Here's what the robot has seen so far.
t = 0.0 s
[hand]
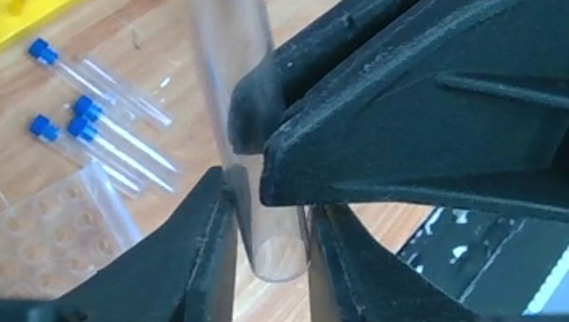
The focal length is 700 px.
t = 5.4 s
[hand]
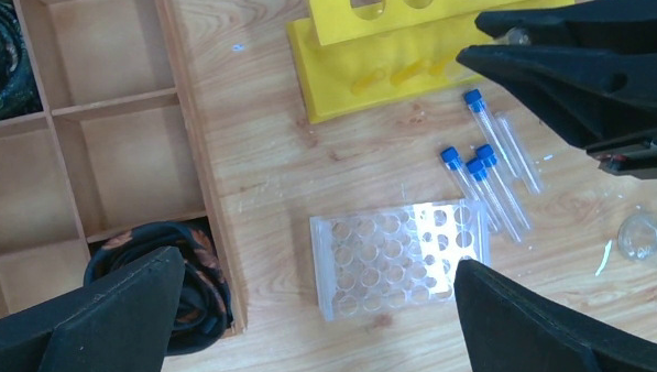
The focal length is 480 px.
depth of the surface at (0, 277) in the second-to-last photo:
41.4cm
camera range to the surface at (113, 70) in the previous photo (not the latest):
46.9cm
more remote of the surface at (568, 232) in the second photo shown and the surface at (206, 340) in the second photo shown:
the surface at (568, 232) in the second photo shown
